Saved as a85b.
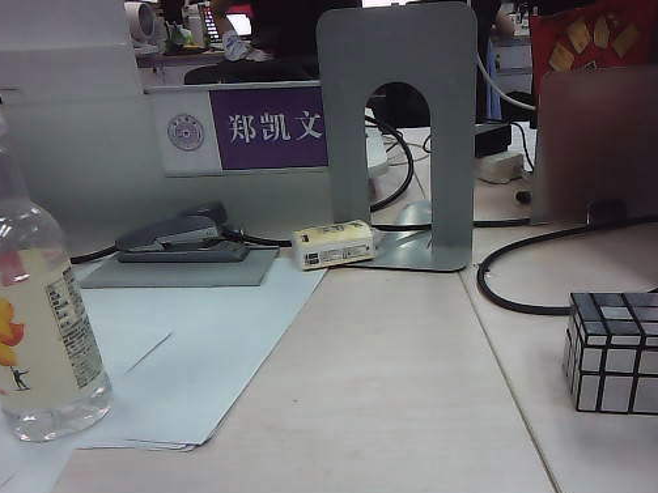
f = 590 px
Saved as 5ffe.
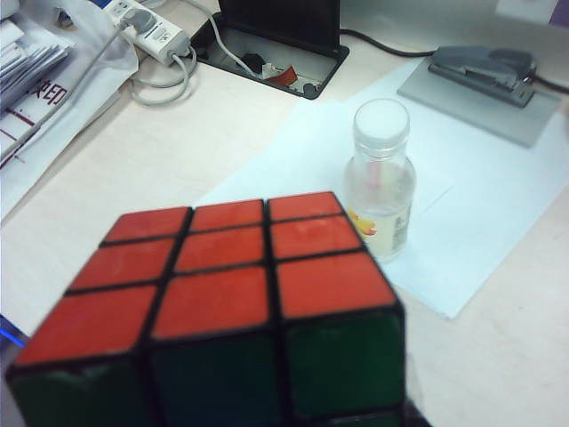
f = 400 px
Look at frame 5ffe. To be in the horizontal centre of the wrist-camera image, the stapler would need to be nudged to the left.
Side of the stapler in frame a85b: left.
